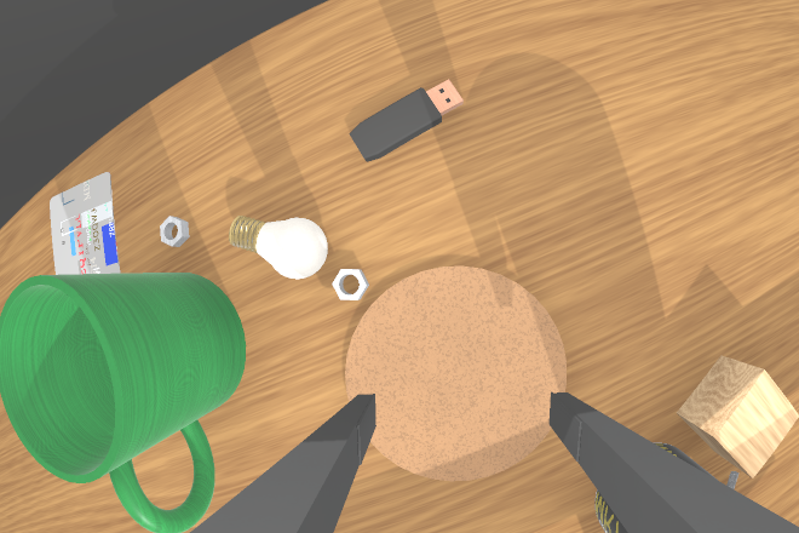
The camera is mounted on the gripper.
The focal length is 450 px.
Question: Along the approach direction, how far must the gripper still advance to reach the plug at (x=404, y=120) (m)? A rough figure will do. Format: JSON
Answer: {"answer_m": 0.03}

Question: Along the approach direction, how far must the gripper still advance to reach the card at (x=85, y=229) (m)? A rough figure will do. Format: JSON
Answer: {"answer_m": 0.04}

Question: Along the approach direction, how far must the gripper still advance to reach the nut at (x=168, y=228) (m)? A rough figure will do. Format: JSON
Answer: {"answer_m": 0.04}

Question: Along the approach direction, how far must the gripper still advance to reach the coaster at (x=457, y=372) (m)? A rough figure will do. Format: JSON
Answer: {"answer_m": 0.03}

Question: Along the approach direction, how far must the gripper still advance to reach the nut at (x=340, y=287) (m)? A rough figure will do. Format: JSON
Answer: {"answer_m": 0.03}

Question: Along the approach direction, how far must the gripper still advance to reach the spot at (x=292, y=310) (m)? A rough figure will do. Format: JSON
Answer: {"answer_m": 0.04}

